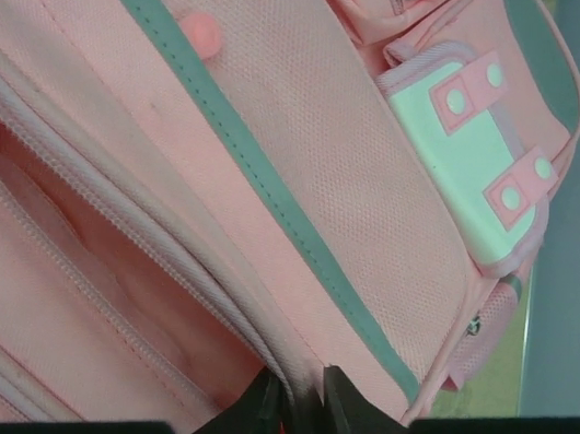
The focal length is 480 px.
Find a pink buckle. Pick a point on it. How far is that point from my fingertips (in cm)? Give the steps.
Where the fingertips would meet: at (303, 373), depth ~ 14.6 cm
Pink buckle: at (471, 91), depth ~ 23.5 cm
Forward = object depth - fingertip depth = 23.5 - 14.6 = 8.9 cm
Right of the fingertips ~ 8.2 cm
Down from the fingertips ~ -11.8 cm
Distance = sqrt(forward**2 + right**2 + down**2) = sqrt(8.9**2 + 8.2**2 + (-11.8)**2) = 16.9 cm
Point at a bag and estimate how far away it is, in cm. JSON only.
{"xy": [190, 185], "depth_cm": 14.0}
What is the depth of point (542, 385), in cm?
49.2
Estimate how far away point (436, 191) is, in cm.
21.8
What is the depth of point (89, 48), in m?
0.125
